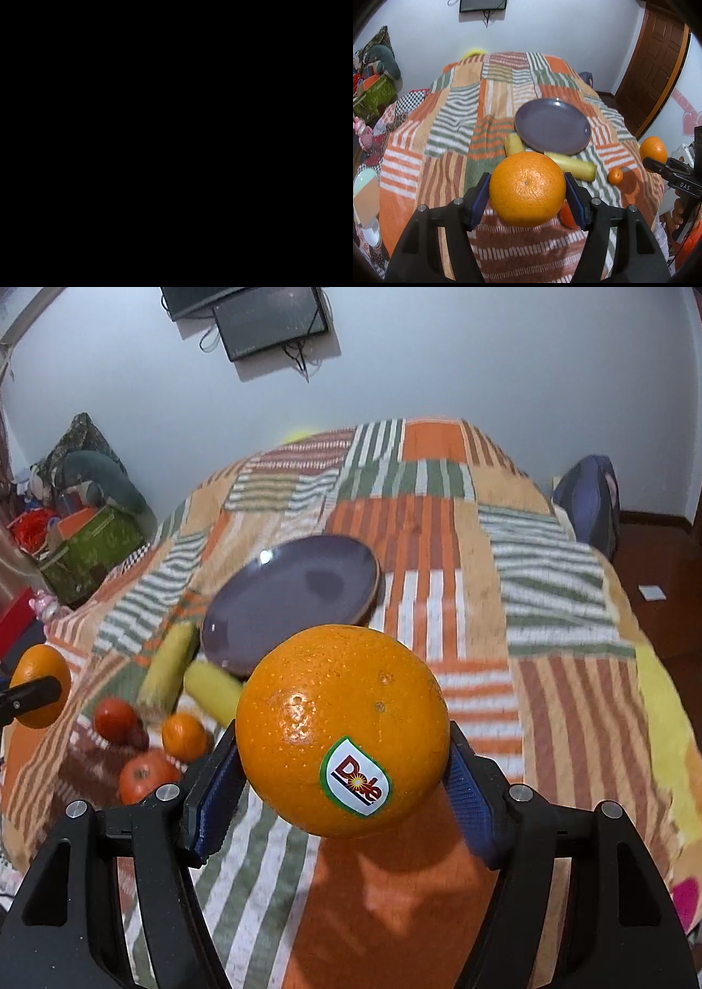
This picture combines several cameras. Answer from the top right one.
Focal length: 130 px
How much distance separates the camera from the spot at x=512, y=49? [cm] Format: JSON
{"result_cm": 106.9}
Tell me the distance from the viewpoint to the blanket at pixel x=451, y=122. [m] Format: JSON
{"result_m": 0.309}
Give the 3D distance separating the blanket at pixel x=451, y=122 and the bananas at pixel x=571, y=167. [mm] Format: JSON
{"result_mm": 305}
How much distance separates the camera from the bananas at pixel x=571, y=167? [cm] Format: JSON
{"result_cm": 22.9}
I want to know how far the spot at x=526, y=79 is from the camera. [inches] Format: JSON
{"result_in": 18.6}
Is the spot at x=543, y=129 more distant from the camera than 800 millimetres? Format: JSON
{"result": false}
